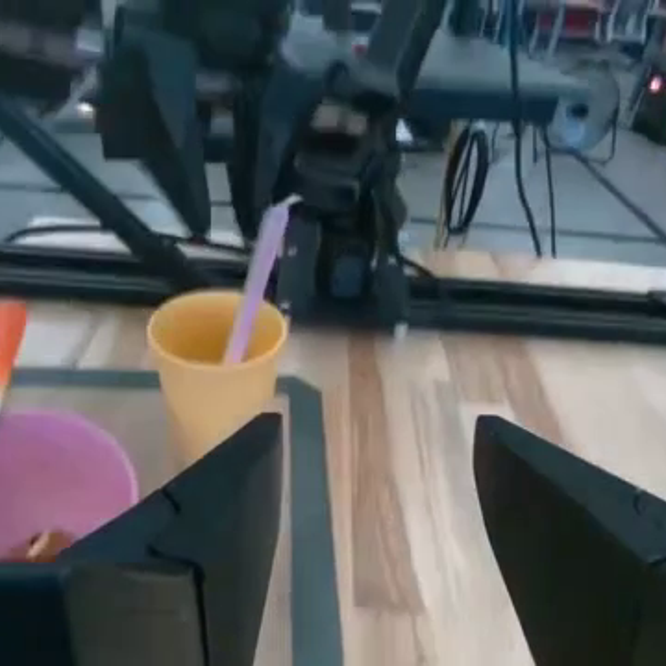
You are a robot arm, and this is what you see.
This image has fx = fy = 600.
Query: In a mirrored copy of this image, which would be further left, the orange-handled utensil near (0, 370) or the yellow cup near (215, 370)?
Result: the yellow cup
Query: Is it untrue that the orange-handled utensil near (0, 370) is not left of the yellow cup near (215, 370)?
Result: yes
